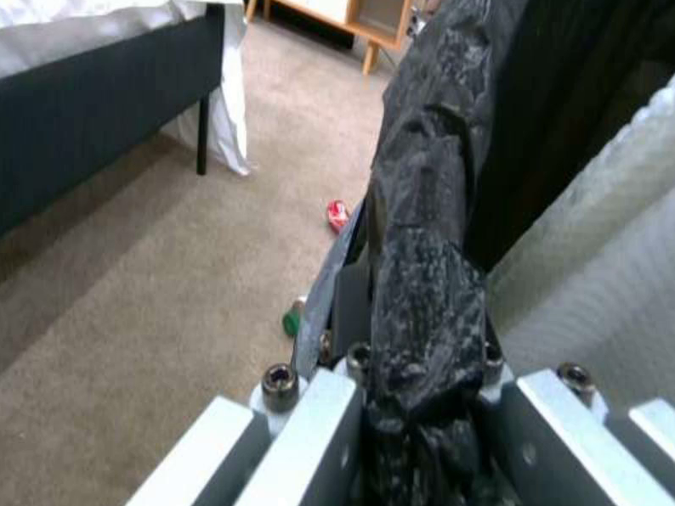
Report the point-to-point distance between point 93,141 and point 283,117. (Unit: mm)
Close to 941mm.
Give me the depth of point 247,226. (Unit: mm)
Somewhere near 1090mm.
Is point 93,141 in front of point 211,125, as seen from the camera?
yes
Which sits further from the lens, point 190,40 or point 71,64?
Point 190,40 is further.
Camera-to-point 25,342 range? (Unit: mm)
Point 25,342 sits about 716mm away.
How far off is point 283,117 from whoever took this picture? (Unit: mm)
Depth: 1604mm.
